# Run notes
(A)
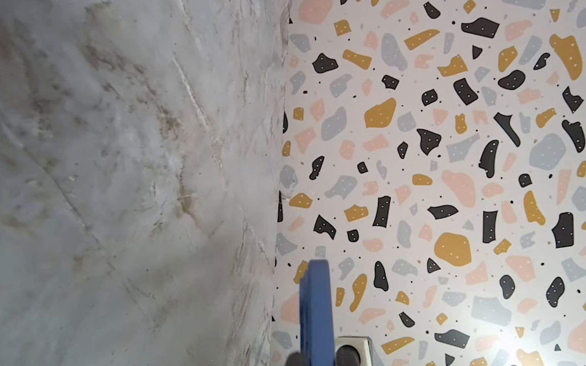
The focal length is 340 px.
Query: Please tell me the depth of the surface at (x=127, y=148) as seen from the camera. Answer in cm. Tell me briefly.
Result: The surface at (x=127, y=148) sits 20.5 cm from the camera.
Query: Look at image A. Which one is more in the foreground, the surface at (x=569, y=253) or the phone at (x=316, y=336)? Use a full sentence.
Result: Checking the surface at (x=569, y=253) against the phone at (x=316, y=336), the one with less depth is the phone at (x=316, y=336).
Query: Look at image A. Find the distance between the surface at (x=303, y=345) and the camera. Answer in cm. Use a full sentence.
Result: The camera is separated from the surface at (x=303, y=345) by 9.9 cm.
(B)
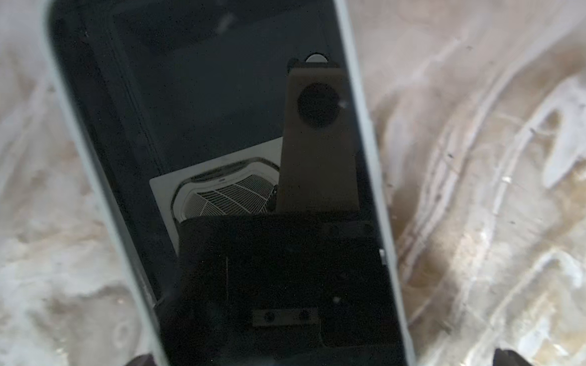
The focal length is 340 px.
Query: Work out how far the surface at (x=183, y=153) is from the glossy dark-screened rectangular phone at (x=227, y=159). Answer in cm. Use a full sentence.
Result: The actual distance between the surface at (x=183, y=153) and the glossy dark-screened rectangular phone at (x=227, y=159) is close to 1.3 cm.
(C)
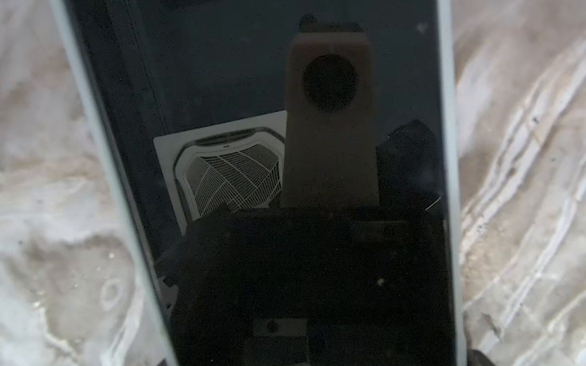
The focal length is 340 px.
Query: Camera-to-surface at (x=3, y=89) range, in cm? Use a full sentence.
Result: The camera sees the surface at (x=3, y=89) at a depth of 8.6 cm.
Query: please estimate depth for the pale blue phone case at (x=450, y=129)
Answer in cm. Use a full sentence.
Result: The camera depth at the pale blue phone case at (x=450, y=129) is 7.7 cm.
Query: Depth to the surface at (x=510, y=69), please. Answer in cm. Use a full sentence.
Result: By my estimate, the surface at (x=510, y=69) is 7.2 cm from the camera.
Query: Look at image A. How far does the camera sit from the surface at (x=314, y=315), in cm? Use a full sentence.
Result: The camera is separated from the surface at (x=314, y=315) by 9.0 cm.
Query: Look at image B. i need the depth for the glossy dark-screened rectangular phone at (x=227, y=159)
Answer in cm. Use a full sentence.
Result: From where the picture was taken, the glossy dark-screened rectangular phone at (x=227, y=159) is about 10.2 cm away.
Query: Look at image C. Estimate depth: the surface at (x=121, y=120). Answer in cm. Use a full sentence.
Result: Relative to the camera, the surface at (x=121, y=120) sits at a depth of 8.2 cm.
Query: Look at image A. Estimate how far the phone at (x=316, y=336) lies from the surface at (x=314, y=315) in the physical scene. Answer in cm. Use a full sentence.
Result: Going straight from the surface at (x=314, y=315) to the phone at (x=316, y=336) covers 0.5 cm.
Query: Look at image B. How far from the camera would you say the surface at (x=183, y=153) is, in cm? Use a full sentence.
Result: The surface at (x=183, y=153) appears at a camera distance of 10.2 cm.
